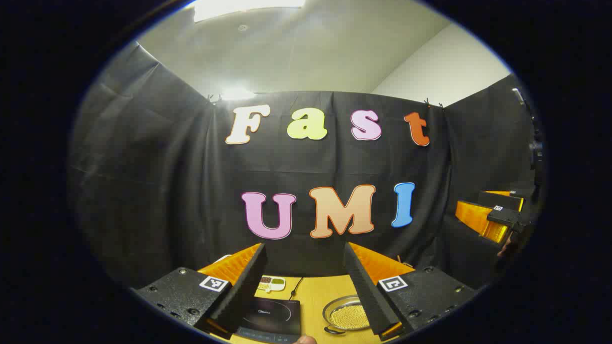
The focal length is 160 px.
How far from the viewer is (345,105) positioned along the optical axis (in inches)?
35.66

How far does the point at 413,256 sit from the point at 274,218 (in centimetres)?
96.6

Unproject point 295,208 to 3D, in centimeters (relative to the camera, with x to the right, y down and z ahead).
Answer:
(-5.6, 21.2, 79.8)

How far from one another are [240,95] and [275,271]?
1.435 m

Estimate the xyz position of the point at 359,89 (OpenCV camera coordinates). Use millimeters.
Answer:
(871, -1511, 2160)

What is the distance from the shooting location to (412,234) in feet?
2.471

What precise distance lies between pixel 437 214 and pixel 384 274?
1085 millimetres

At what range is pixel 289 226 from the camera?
789 millimetres

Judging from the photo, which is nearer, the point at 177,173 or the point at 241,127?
the point at 177,173

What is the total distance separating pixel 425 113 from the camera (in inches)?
32.45

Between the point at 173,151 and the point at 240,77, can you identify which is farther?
the point at 240,77

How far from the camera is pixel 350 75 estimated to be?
181.7cm

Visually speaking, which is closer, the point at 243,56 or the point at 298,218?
the point at 298,218

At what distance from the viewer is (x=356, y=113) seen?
884 millimetres

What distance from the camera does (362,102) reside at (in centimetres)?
90.2

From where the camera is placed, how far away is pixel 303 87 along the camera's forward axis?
6.721ft

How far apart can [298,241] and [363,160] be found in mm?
607

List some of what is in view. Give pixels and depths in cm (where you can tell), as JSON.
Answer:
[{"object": "yellow tabletop", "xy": [316, 294]}, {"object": "small divided dish", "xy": [271, 283], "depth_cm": 64.9}, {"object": "pot", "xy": [346, 314]}, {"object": "induction cooktop", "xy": [271, 314]}]
